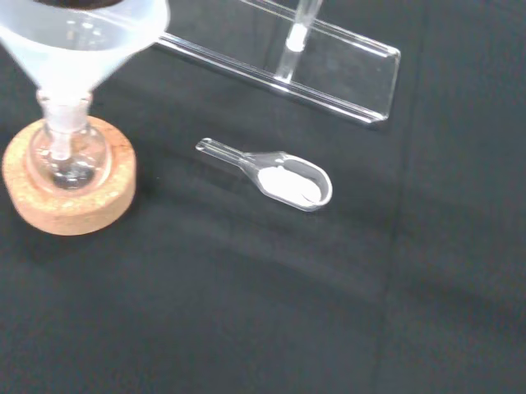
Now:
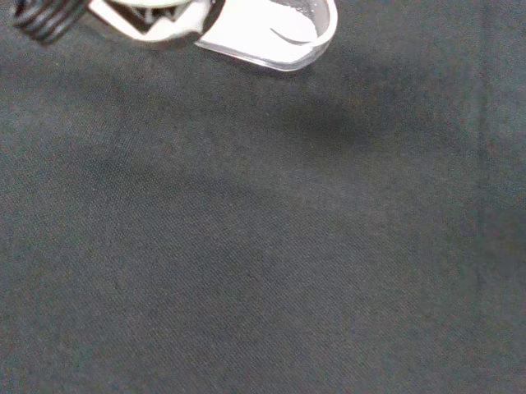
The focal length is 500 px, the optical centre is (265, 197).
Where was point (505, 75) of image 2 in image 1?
[406, 221]
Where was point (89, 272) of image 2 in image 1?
[222, 298]
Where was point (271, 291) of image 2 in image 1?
[298, 314]
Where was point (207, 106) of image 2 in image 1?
[270, 225]
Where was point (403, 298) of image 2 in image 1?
[353, 322]
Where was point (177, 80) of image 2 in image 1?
[256, 211]
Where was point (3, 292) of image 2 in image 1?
[188, 304]
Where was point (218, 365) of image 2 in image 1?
[276, 342]
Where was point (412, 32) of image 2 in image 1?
[365, 195]
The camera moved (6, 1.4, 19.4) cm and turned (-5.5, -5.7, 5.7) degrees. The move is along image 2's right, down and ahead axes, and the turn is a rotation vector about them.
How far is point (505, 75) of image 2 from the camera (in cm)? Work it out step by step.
Match in image 1: (406, 221)
Lens distortion: small
Corrected for the turn = (406, 221) rotated by (5.5, 5.7, -5.7) degrees = (461, 156)
Parallax in y = 156 - 75 = 81 px
Pixels from centre = 156 - 197 = -41 px
Depth = (focal length × move down - pixels from centre × move ahead) / parallax = (500 × 1.4 - (-41) × 19.4) / 81 = (700 - (-795.4)) / 81 = 1495.4 / 81 = 18.5 cm
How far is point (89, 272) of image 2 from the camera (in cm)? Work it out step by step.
Match in image 1: (222, 298)
Lens distortion: small
Corrected for the turn = (222, 298) rotated by (5.5, 5.7, -5.7) degrees = (280, 250)
Parallax in x = 280 - 89 = 191 px
Pixels from centre = 280 - 265 = 15 px
Depth = (focal length × move right - pixels from centre × move ahead) / parallax = (500 × 6 - 15 × 19.4) / 191 = (3000 - 291) / 191 = 2709 / 191 = 14.2 cm
